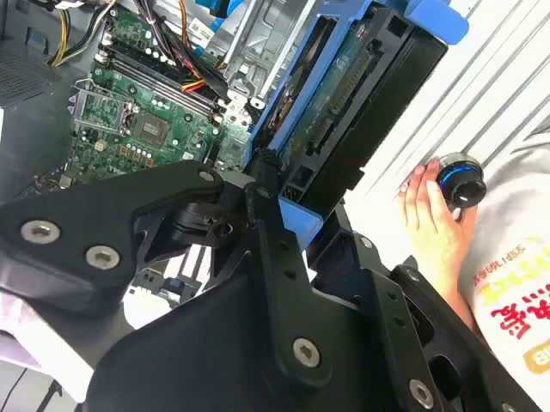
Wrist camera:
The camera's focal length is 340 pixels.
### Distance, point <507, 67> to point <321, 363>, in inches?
19.3 in

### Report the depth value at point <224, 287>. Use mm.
79 mm

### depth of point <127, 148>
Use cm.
46.0 cm

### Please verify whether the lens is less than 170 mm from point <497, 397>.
Yes

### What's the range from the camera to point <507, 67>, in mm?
415 mm

